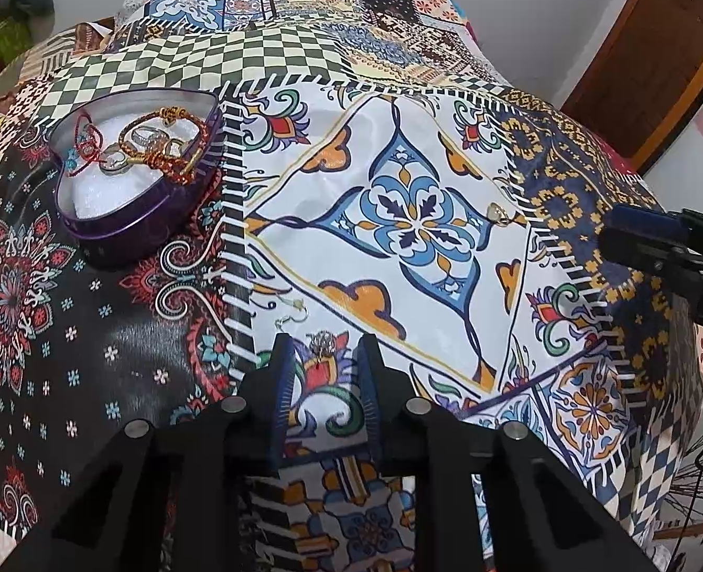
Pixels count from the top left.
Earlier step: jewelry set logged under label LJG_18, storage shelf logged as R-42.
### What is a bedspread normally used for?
It is used to cover a bed.

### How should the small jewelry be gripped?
Gently, with light pressure

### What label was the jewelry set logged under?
LJG_18

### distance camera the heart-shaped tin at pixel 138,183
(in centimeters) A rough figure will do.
Maybe 10 cm.

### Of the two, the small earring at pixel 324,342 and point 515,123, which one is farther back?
Point 515,123, it's more distant.

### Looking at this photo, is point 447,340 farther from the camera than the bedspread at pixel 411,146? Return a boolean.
False

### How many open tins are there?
One

